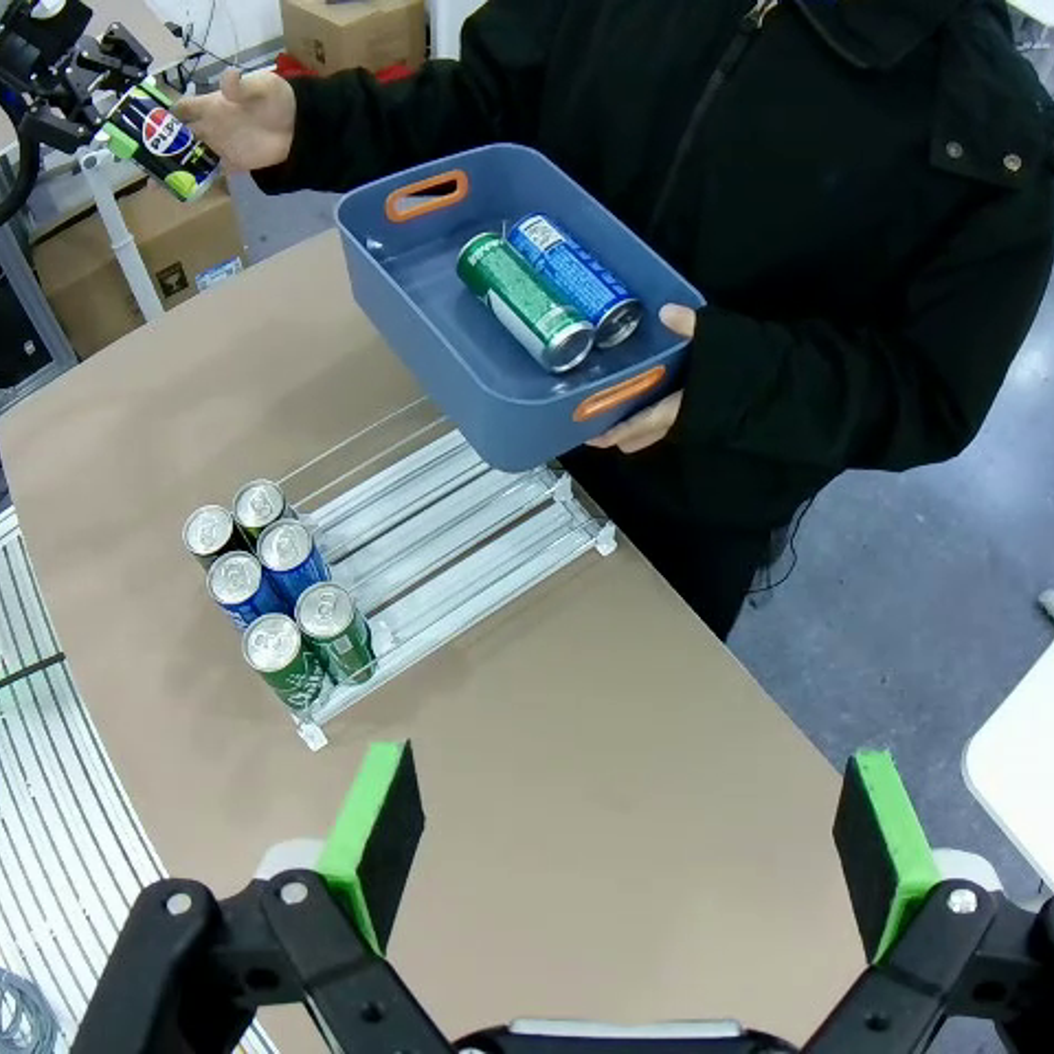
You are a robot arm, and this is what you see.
**Question:** Find the true width of the green can at (532, 308). Use millimetres. A rough figure will do. Digits only.
**Answer:** 48

**Question:** Which sits in front relative to the camera, the blue can at (576, 273) or the blue tub?
**Answer:** blue tub

**Question:** How far apart are the green can at (532, 308) and the blue tub at (521, 416) in real space, point to point in millimetres? A rough figure will do. Digits only.
**Answer:** 121

**Question:** From this vantage point, how far off is the green can at (532, 308) in millimetres? A rough figure will do. Digits only.
**Answer:** 603

